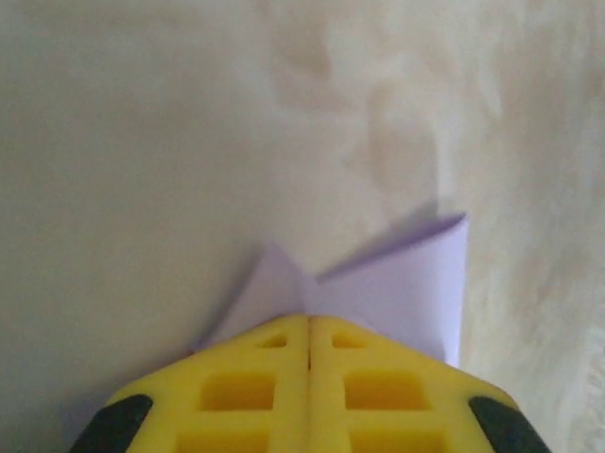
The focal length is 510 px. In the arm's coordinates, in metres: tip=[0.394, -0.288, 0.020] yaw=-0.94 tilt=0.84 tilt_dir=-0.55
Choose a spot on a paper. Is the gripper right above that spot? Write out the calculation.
Paper: pixel (401, 288)
Going straight down, the gripper lands at: (298, 336)
Gap right in the picture ≈ 0.032 m
Gap up in the picture ≈ 0.000 m
Picture right, in the arm's axes = (cos(yaw), sin(yaw)) = (cos(-0.94), sin(-0.94)) = (0.590, -0.808)
Picture up, in the arm's axes = (-sin(yaw), cos(yaw)) = (0.808, 0.590)
Move = gap right × picture right + gap up × picture up = 0.032 × (0.590, -0.808) + 0.000 × (0.808, 0.590) = (0.019, -0.026) m
New position = tip + move = (0.394, -0.288) + (0.019, -0.026) = (0.413, -0.314) m
Distance to move = √(0.019² + (-0.026)²) = 0.032 m
Lined up (within 0.02 m)? 0.032 ≥ 0.02, so no
